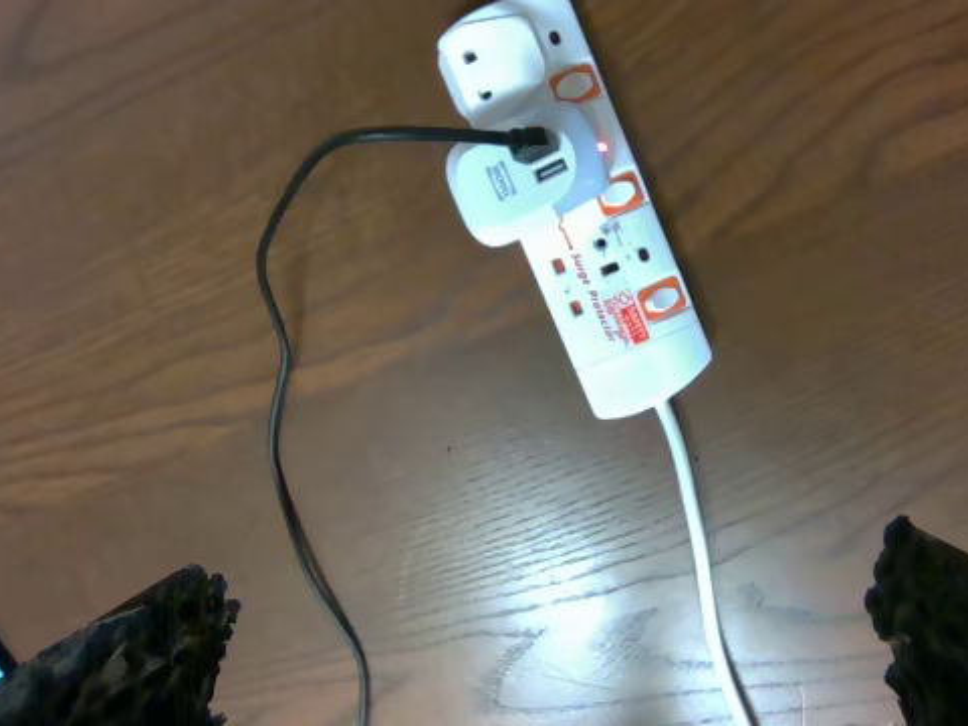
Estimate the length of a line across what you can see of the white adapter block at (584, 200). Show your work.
Physical size ~ 8.2 cm
Edge pixels: (483, 241), (640, 178)
Size in the image = sqrt((640 - 483)**2 + (241 - 178)**2) = 169 px
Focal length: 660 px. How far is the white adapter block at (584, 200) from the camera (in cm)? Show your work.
Distance from the camera = focal length * physical size / size in the image = 660 * 8.2 / 169 = 32.0 cm
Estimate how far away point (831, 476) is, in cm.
34.0
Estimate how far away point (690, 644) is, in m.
0.37
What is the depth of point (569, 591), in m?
0.38
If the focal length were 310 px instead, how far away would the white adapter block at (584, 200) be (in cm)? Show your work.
Distance from the camera = focal length * physical size / size in the image = 310 * 8.2 / 169 = 15.0 cm
